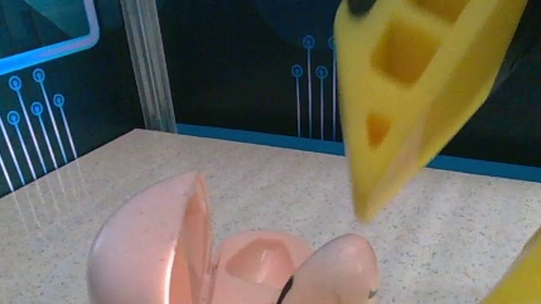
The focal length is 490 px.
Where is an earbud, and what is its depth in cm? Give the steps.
Position in the image: (336, 284)
Opposite edges: (278, 299), (378, 274)
Size in pixels = √((378 − 278)² + (299 − 274)²) = 103 px
Actual size ≈ 1.7 cm
Depth = focal length × actual size ÷ size in pixels = 490 × 1.7 ÷ 103 = 8.1 cm
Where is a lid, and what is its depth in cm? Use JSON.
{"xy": [150, 251], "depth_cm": 7.4}
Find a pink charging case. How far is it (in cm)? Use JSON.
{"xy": [168, 299], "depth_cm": 7.1}
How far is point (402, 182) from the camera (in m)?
0.105
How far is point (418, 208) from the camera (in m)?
0.508
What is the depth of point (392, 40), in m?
0.093
